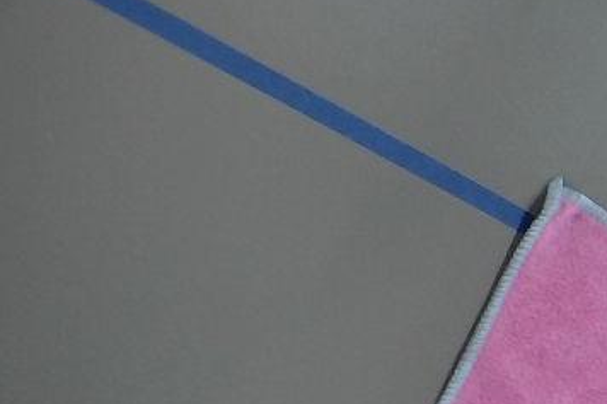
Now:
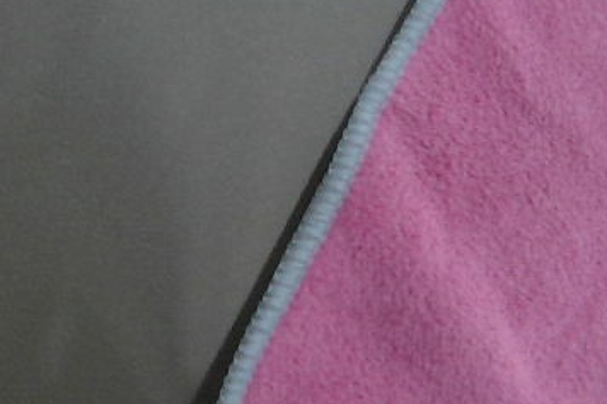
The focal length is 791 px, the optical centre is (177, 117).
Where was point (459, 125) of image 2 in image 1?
out of view
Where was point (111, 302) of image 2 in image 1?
out of view
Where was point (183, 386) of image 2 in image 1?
out of view
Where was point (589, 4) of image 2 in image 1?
[566, 341]
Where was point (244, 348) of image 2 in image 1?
out of view
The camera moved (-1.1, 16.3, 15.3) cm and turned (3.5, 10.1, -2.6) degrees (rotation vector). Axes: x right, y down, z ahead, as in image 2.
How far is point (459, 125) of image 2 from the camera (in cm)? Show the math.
In image 1: out of view, so can't triangulate
Estimated depth ≈ 20.2 cm
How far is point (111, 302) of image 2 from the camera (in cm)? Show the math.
In image 1: out of view, so can't triangulate
Estimated depth ≈ 15.8 cm
